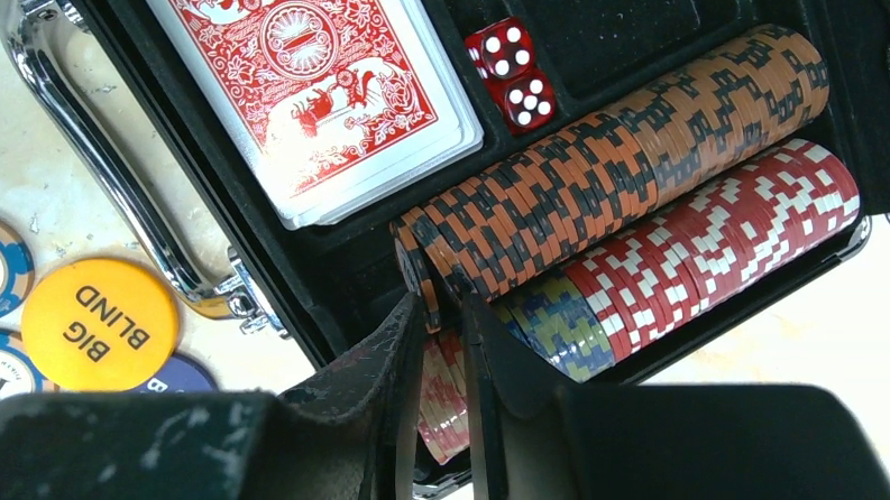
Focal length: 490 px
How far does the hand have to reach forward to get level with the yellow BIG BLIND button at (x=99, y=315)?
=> 0.007 meters
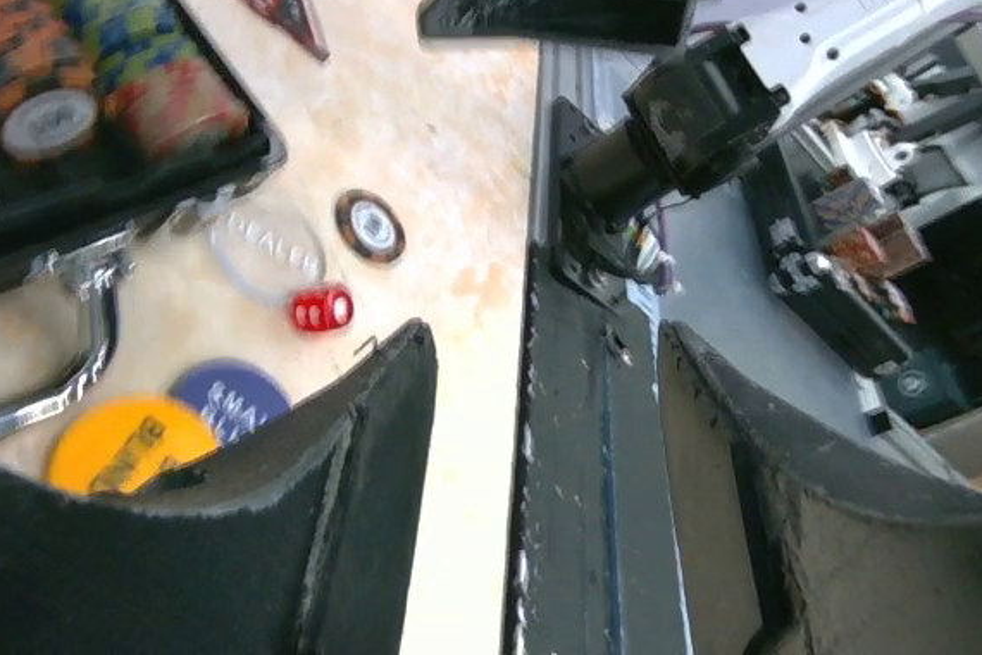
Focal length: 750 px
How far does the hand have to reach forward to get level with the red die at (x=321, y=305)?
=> 0.087 meters
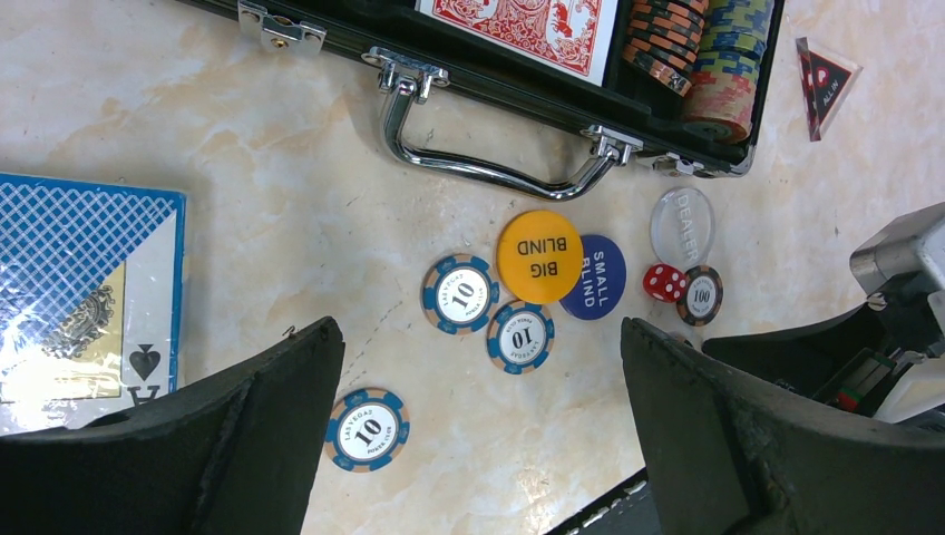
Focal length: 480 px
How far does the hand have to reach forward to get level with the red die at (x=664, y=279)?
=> 0.093 meters
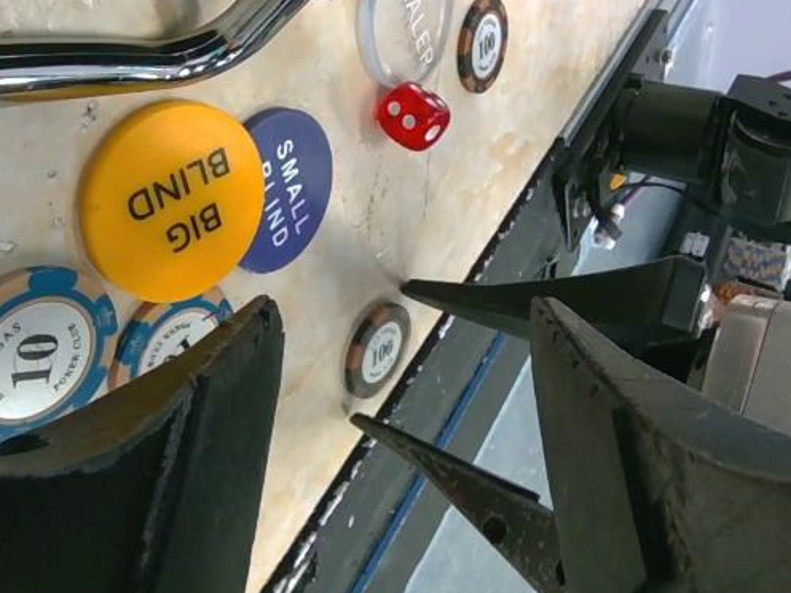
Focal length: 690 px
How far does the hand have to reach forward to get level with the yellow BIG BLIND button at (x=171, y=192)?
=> 0.027 meters
